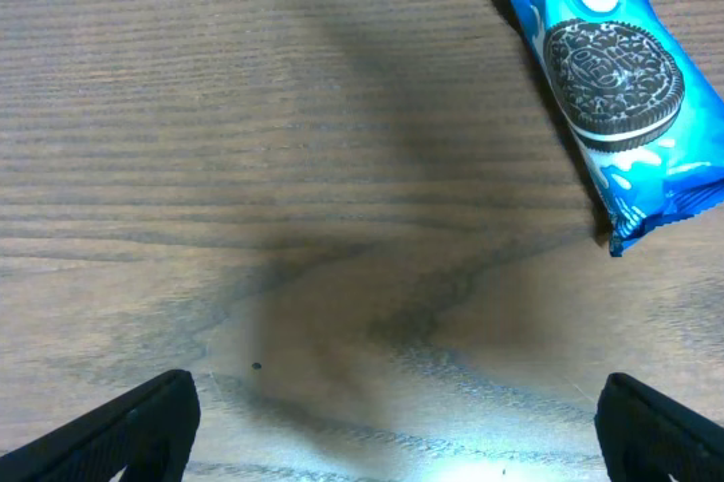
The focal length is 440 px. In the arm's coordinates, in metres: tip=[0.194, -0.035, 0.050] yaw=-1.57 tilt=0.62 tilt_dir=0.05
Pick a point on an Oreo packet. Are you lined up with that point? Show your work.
Oreo packet: pixel (675, 155)
Spot straight below the gripper: (397, 363)
Offset right in the picture: about 0.082 m
Offset up in the picture: about 0.065 m
Picture right, in the arm's axes = (cos(yaw), sin(yaw)) = (cos(-1.57), sin(-1.57)) = (0.001, -1.000)
Picture up, in the arm's axes = (-sin(yaw), cos(yaw)) = (1.000, 0.001)
Move = offset right * picture right + offset up * picture up = 0.082 * (0.001, -1.000) + 0.065 * (1.000, 0.001) = (0.065, -0.082) m
Goal = tip + move = (0.194, -0.035) + (0.065, -0.082) = (0.259, -0.117) m
Length of the move = sqrt(0.065^2 + (-0.082)^2) = 0.105 m
Lined up (within 0.02 m)? 0.105 >= 0.02, so no
